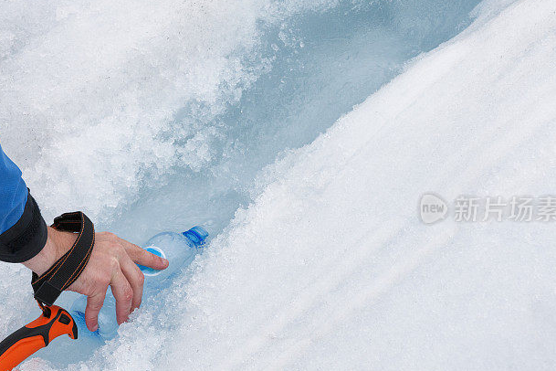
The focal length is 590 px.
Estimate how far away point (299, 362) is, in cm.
62.5
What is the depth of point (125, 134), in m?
0.854
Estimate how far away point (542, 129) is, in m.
0.701
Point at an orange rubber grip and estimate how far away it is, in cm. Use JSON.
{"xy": [18, 349], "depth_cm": 65.0}
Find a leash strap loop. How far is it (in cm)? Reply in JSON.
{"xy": [68, 259], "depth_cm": 56.6}
